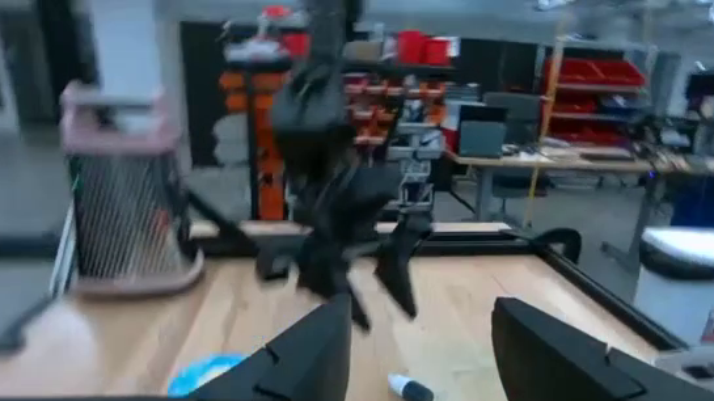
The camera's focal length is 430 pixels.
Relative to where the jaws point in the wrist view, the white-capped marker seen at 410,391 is twenty-one centimetres down.
